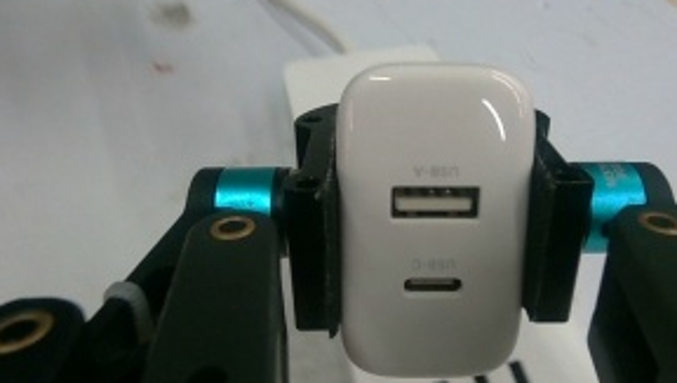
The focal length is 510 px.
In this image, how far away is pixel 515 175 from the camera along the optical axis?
0.278ft

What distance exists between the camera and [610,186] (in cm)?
8.5

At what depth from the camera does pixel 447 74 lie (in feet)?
0.271

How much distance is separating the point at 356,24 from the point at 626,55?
0.184 metres

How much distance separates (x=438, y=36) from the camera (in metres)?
0.338

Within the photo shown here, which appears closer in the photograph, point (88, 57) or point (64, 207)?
point (64, 207)

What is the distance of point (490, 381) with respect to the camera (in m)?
0.176

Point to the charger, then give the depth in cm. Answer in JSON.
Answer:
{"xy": [436, 219], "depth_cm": 8.7}

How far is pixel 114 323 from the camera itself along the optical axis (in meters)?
0.071

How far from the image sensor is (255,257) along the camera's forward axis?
72mm

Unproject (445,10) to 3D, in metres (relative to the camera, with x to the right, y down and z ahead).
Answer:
(0.077, -0.129, 0.355)

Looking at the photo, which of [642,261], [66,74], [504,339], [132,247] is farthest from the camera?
[66,74]

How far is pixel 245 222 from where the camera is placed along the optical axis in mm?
80

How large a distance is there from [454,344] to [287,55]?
264 millimetres

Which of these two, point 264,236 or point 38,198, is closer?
point 264,236

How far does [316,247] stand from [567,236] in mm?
42

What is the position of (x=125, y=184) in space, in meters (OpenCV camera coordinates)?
(-0.107, -0.004, 0.266)

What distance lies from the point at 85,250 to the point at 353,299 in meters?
0.193
